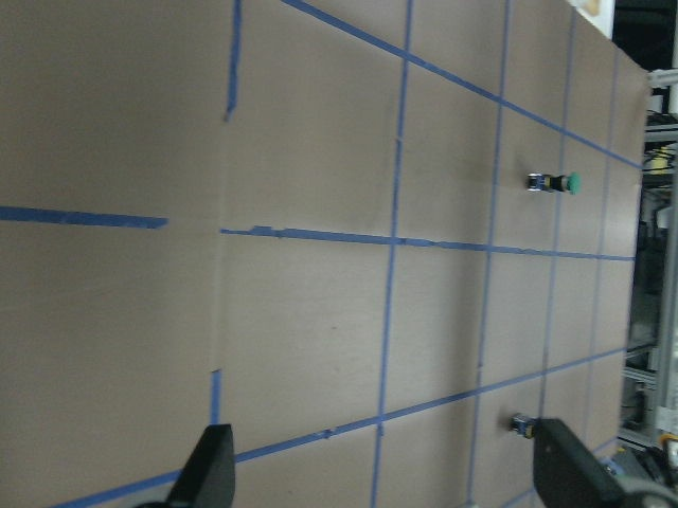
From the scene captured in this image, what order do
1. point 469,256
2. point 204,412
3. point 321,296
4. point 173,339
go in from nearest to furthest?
point 173,339, point 204,412, point 321,296, point 469,256

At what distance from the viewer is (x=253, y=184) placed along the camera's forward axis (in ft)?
1.633

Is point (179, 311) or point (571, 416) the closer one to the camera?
point (179, 311)

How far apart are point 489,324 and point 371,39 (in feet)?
1.633

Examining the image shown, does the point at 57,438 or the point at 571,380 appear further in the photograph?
the point at 571,380

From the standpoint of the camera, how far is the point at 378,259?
0.635 meters

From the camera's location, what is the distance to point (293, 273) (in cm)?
54.4

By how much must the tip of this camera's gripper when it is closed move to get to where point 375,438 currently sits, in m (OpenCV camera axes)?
(0.033, 0.191, 0.508)

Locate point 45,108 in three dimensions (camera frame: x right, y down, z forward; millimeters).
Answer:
(-224, -111, 369)

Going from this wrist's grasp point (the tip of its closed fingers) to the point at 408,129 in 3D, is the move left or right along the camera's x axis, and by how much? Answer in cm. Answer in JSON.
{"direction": "right", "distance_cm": 7.5}

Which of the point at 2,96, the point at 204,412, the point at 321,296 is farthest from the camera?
the point at 321,296

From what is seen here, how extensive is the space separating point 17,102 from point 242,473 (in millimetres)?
407

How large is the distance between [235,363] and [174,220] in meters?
0.161

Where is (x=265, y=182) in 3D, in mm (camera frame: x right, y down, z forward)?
(-79, -76, 507)

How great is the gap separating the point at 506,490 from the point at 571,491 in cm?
93.8

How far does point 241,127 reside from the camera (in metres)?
0.482

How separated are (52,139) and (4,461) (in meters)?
0.251

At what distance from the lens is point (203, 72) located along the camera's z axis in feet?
1.480

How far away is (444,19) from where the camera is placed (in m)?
0.669

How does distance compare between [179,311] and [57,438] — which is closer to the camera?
[57,438]

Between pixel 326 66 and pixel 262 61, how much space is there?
84 mm

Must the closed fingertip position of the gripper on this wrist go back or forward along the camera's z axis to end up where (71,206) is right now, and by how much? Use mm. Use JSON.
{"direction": "forward", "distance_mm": 228}

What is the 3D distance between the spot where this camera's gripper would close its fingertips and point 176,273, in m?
0.338

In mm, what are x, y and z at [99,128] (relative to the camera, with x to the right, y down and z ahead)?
(-196, -103, 396)

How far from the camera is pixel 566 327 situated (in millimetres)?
1043

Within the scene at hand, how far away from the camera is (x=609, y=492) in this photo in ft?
0.359

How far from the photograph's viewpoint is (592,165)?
3.463 feet
